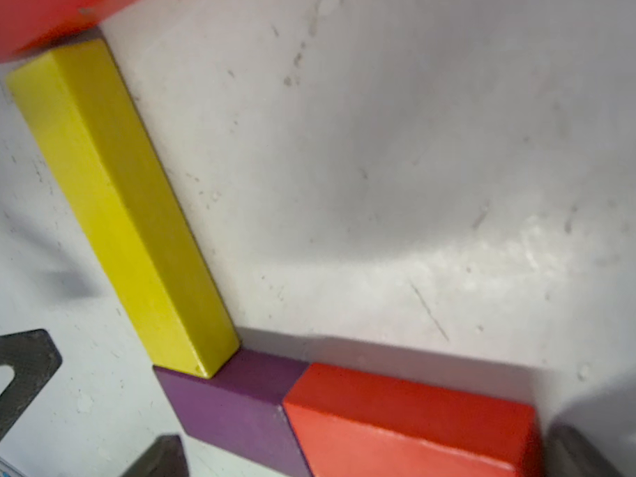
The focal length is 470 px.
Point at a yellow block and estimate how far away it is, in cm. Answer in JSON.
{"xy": [72, 97], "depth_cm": 11.1}
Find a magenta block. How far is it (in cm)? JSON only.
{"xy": [229, 407], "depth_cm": 13.5}
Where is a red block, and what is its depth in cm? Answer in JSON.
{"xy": [429, 451], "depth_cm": 9.8}
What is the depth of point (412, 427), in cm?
10.1
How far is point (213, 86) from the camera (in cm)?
10.4
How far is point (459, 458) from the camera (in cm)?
9.4
